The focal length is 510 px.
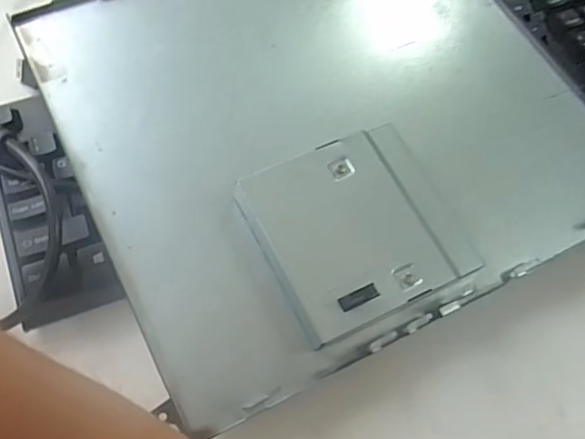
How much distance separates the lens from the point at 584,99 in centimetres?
33.7

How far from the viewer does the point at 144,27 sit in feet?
1.043

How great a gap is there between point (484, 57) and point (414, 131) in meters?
0.077

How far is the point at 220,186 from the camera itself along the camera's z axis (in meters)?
0.279

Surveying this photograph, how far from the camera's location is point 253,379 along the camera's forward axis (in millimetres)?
240

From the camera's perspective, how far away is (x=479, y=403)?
278 millimetres

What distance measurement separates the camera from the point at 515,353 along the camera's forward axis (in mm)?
287

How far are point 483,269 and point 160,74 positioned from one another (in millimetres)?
212

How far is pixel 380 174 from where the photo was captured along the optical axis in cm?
27.8

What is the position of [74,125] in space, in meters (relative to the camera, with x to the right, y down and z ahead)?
(-0.123, -0.052, 0.277)

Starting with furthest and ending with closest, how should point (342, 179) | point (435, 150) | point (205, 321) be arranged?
point (435, 150) → point (342, 179) → point (205, 321)

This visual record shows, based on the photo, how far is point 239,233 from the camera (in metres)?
0.269

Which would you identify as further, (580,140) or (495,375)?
(580,140)

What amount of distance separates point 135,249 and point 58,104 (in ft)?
0.324

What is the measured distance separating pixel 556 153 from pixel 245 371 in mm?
219

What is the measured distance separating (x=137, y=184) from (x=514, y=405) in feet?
0.751

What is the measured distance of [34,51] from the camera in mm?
291

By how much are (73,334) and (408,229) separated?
7.22 inches

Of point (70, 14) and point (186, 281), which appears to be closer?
point (186, 281)

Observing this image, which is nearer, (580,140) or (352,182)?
(352,182)

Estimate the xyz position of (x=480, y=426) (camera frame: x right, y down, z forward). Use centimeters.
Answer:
(9.5, 10.6, 27.1)

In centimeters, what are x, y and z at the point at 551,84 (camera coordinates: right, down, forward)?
(15.5, -8.1, 33.9)

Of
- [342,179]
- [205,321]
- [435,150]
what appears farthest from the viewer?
[435,150]
